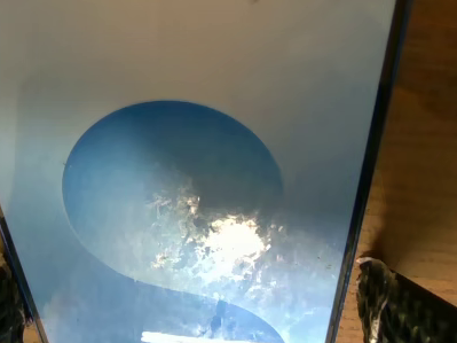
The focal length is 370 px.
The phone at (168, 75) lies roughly 0.06 m from the fingertips.
